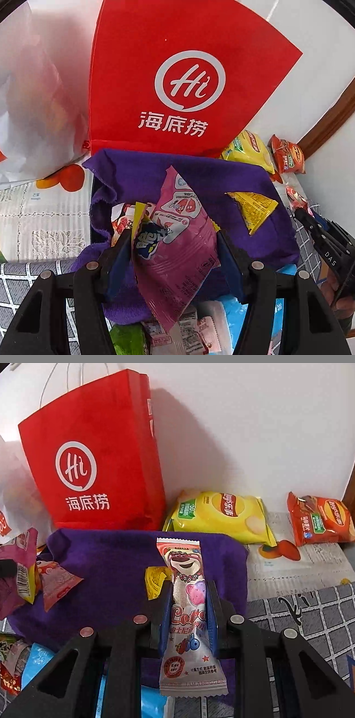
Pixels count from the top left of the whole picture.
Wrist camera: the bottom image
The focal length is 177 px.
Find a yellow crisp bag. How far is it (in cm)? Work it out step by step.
Location: (222, 518)
Edge pixels: (172, 511), (267, 522)
Apparent span = √((267 - 172)² + (522 - 511)²) = 96 px
Real span ≈ 16.4 cm
Depth = focal length · real span / apparent span = 177 · 16.4 / 96 = 30.2 cm
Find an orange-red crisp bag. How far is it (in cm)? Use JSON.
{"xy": [321, 520], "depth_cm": 27.5}
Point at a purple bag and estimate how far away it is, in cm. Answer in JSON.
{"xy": [117, 563], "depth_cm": 25.9}
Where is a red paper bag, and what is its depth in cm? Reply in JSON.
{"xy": [93, 460], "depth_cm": 19.7}
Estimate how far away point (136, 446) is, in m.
0.184
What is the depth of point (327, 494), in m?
0.321
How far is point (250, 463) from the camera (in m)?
0.300
